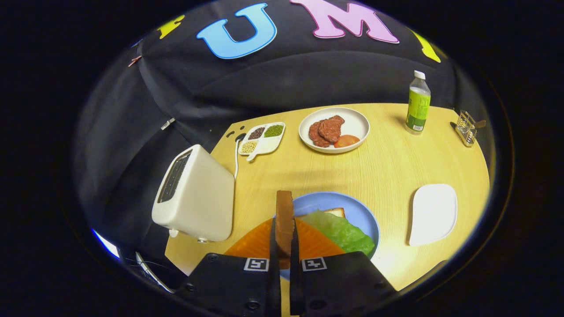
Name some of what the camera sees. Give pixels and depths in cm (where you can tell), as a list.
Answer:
- wooden table (374, 167): 27.6 cm
- bottle (417, 103)
- blue plate (352, 209): 22.0 cm
- empty white tray (433, 213)
- white toaster (194, 196): 20.8 cm
- tomato slice (346, 140): 34.3 cm

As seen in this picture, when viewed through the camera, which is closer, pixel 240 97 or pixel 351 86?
pixel 351 86

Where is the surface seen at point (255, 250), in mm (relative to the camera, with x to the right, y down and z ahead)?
(-22, 70, 84)

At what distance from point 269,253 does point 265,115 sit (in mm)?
665

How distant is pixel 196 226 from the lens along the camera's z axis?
187 millimetres

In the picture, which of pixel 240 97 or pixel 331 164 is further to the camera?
pixel 240 97

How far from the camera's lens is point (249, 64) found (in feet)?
1.395

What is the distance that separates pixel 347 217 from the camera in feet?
0.703

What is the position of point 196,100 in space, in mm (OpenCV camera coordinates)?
(-477, -389, 587)

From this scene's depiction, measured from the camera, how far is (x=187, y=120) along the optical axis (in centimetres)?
66.8

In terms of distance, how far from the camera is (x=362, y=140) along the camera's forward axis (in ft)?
0.999

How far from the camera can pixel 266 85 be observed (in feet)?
1.669

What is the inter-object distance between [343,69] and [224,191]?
23.38 inches

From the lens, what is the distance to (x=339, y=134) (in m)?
0.355

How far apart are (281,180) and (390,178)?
24.3 centimetres

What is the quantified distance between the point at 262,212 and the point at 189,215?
0.150 m

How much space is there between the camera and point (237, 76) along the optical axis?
0.474m

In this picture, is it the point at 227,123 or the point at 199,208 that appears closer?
the point at 199,208
